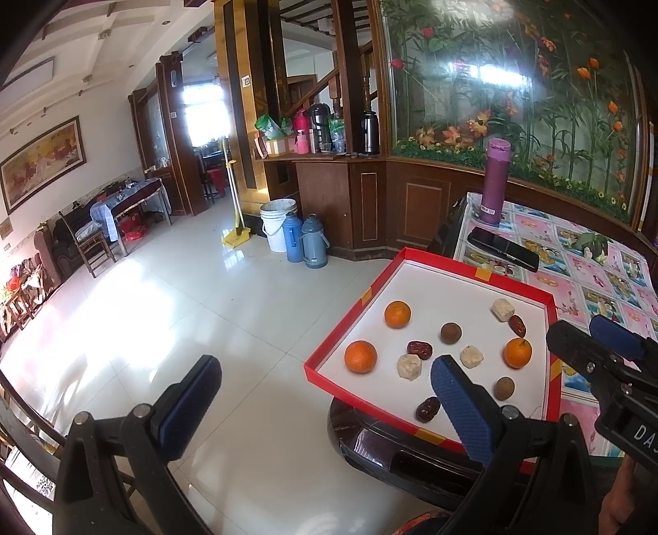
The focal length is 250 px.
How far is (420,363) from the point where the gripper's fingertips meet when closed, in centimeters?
14.6

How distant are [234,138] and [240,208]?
700 millimetres

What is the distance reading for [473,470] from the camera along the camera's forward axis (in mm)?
154

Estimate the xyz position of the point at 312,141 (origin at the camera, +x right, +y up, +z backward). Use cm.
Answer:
(-9.4, 102.5, -161.8)

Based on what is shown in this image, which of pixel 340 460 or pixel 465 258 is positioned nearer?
pixel 465 258

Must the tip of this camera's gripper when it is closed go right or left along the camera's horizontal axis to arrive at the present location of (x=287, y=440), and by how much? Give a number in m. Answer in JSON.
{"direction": "left", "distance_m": 0.153}

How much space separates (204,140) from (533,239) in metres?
4.717

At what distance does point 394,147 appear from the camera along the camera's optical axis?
1.411 metres

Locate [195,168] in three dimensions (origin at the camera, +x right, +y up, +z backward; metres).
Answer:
(-1.858, 1.648, -3.008)

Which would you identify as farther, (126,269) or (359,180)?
(126,269)

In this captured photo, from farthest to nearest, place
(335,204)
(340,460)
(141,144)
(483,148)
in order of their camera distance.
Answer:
(141,144), (335,204), (483,148), (340,460)

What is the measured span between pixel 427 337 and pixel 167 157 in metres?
4.104

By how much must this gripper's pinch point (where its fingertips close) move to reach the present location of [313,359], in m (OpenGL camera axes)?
(-0.012, -0.041, -0.116)

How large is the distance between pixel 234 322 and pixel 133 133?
461.8cm

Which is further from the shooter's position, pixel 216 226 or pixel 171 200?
pixel 171 200

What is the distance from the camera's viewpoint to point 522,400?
18.5 cm

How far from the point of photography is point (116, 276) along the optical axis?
2097 mm

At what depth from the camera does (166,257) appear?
2.269 metres

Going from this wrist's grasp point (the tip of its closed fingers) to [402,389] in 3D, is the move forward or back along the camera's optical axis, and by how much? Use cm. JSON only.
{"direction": "forward", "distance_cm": 9.8}

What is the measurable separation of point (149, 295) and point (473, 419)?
2272mm

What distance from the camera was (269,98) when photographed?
166.1 centimetres

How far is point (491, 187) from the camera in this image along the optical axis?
0.503 metres

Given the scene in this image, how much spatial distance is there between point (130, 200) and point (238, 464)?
10.531 feet

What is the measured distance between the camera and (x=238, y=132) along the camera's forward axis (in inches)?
70.84

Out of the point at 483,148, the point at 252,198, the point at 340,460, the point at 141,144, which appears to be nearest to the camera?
the point at 340,460

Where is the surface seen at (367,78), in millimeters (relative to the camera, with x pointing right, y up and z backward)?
(291, 1430, -1320)

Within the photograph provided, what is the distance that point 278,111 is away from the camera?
1782 millimetres
